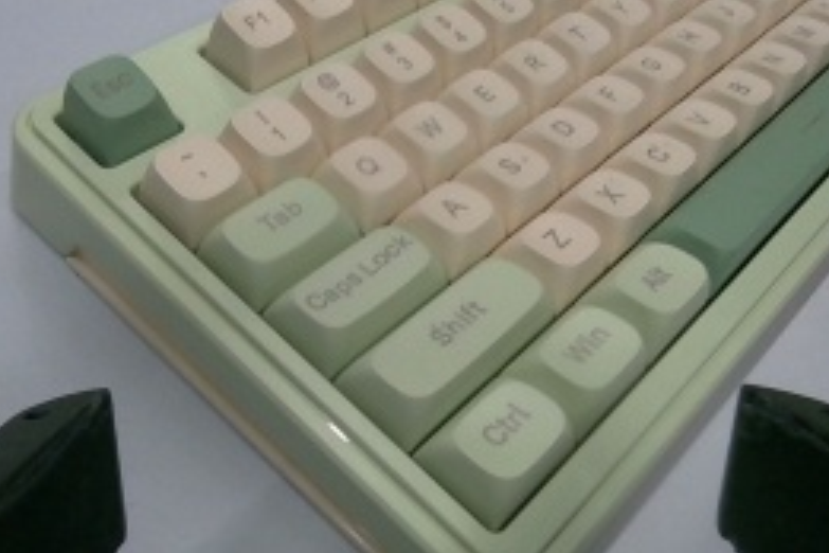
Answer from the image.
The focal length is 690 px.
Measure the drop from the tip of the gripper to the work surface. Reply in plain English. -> The drop is 0.026 meters.
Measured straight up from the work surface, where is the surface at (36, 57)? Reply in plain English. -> Its height is 0.000 meters.
